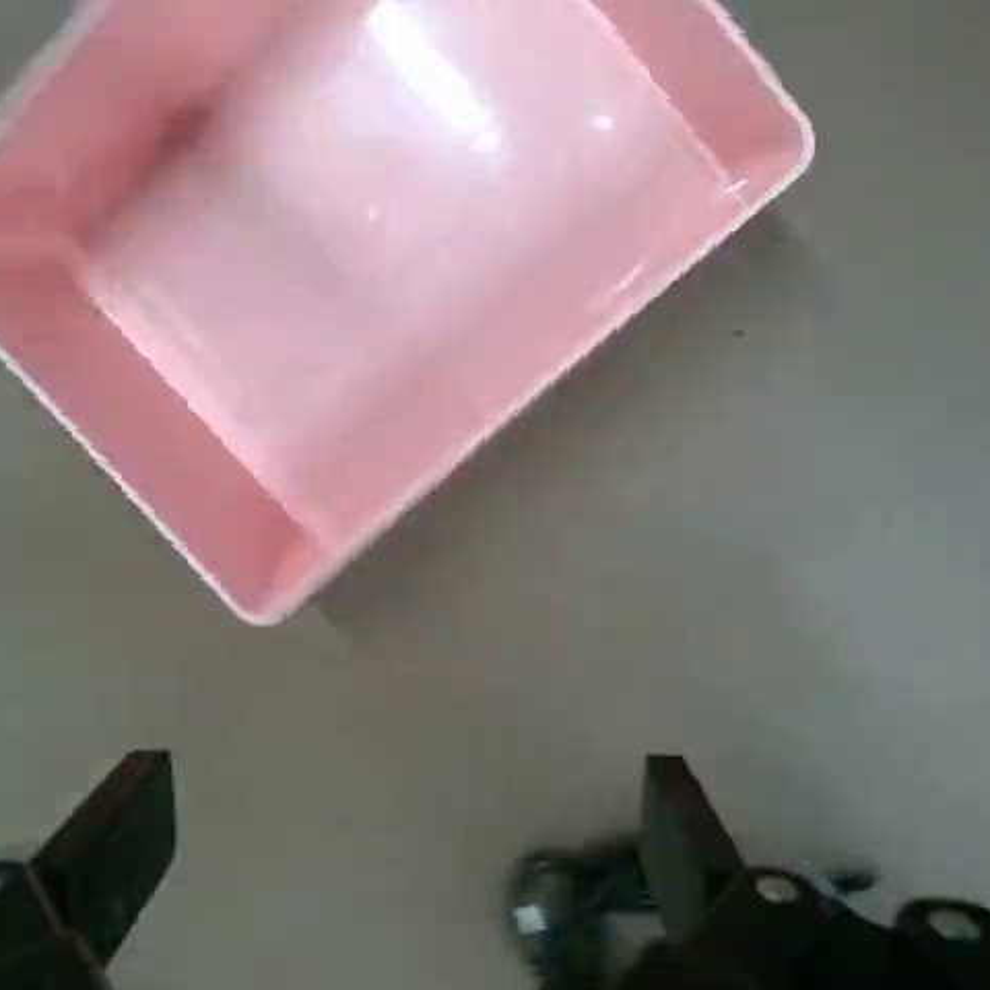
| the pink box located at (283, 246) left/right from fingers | 8.8 centimetres left |
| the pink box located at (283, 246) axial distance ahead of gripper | 29.1 centimetres |
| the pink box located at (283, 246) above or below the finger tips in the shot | above |
